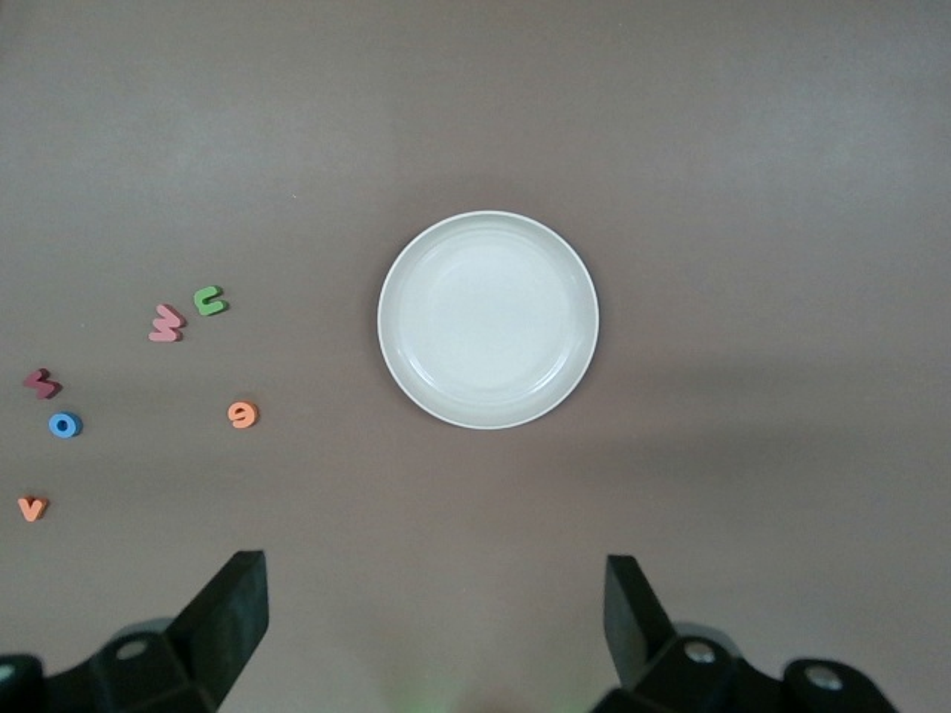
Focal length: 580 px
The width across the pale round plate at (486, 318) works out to 7.8 inches.
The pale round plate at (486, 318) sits 21.1 inches from the camera.
